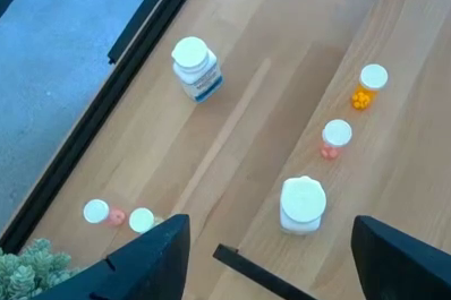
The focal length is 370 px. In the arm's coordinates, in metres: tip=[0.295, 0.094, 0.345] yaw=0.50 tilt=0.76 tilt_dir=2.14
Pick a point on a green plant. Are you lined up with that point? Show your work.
Green plant: at (1, 274)
Where the gripper would land if lowered straight down: (269, 293)
Error right in the picture: about -0.250 m
Error up in the picture: about 0.024 m
Picture right, in the arm's axes = (cos(yaw), sin(yaw)) = (cos(0.50), sin(0.50)) = (0.878, 0.479)
Picture up, in the arm's axes = (-sin(yaw), cos(yaw)) = (-0.479, 0.878)
Move = error right * picture right + error up * picture up = -0.250 * (0.878, 0.479) + 0.024 * (-0.479, 0.878) = (-0.231, -0.099) m
New position = tip + move = (0.295, 0.094) + (-0.231, -0.099) = (0.064, -0.005) m
Length of the move = sqrt((-0.231)^2 + (-0.099)^2) = 0.251 m
Lined up (within 0.02 m)? 0.251 >= 0.02, so no
